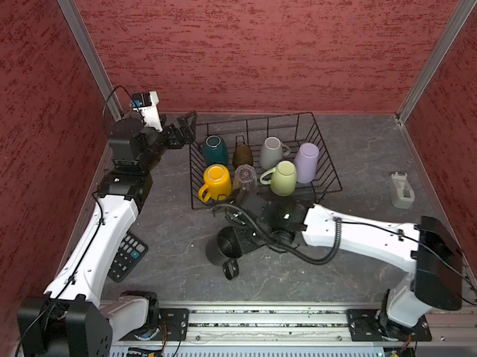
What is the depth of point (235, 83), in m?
1.152
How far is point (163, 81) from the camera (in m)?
1.142
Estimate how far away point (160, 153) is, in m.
0.652
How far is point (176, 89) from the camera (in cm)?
117.5
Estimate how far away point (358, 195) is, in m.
1.008
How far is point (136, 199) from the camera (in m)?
0.547
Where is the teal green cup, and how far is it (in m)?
(214, 149), 0.951 m
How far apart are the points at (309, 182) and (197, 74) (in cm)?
57.1
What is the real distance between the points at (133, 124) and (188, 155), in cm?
39.5
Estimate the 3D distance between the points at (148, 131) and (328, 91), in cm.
81.8
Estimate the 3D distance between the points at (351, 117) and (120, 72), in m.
0.937
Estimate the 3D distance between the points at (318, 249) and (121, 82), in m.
0.929
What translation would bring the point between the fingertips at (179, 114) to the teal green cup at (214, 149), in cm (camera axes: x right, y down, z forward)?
6.8, 9.5, 19.2
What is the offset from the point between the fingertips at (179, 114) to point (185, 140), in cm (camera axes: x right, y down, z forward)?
2.8, 6.6, -6.5
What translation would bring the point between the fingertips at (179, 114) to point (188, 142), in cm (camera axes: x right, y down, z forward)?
3.3, 7.1, -6.2
